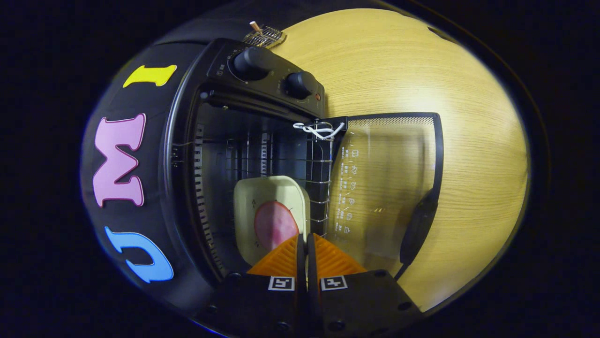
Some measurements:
**Less than 10cm from the camera: is that where the point at <383, 191> is?**
No

**Less than 38cm from the camera: is that where the point at <413, 214> is?**
Yes

**Less than 10cm from the camera: is that where the point at <310, 165> is?**
No

**Less than 7cm from the camera: is that where the point at <288, 96> is?**
No

**Less than 10cm from the camera: is that where the point at <345, 91> is?**
No

**Less than 11cm from the camera: is that where the point at <371, 244> is?**
No

